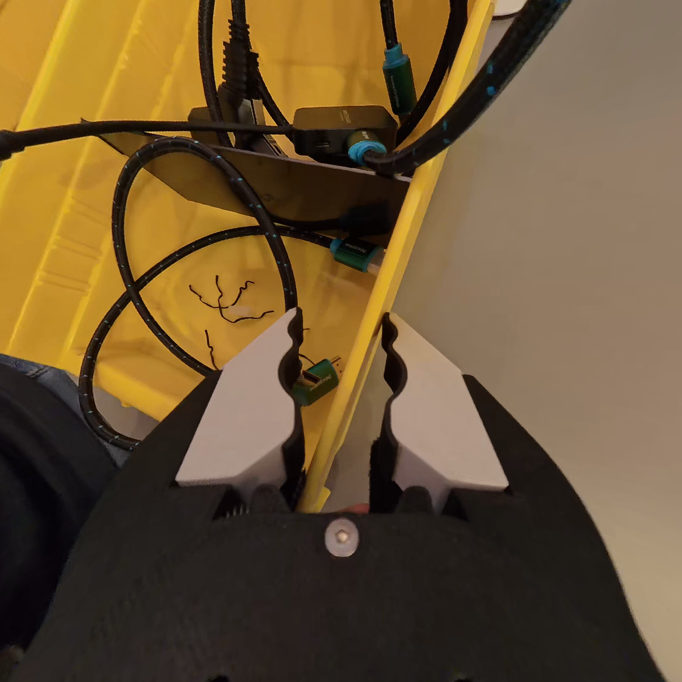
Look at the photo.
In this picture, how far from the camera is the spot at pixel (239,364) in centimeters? 9.5 cm
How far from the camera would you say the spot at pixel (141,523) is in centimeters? 5.4 cm
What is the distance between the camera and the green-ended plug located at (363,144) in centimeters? 13.5 cm
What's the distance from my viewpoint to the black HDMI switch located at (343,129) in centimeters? 14.5 cm
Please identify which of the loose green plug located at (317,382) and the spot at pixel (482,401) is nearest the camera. the spot at pixel (482,401)
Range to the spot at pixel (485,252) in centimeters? 18.1 cm
